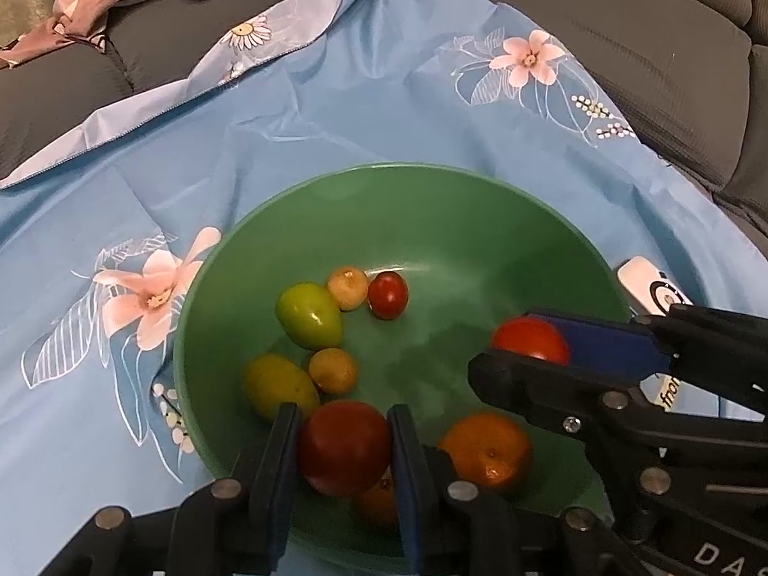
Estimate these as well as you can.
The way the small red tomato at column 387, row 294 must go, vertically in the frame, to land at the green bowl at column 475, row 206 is up.
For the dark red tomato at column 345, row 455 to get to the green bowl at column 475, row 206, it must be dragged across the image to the right.
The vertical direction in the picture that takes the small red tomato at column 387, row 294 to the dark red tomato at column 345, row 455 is down.
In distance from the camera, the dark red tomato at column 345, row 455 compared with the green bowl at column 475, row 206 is closer.
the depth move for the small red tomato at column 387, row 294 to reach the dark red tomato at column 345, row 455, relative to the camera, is closer
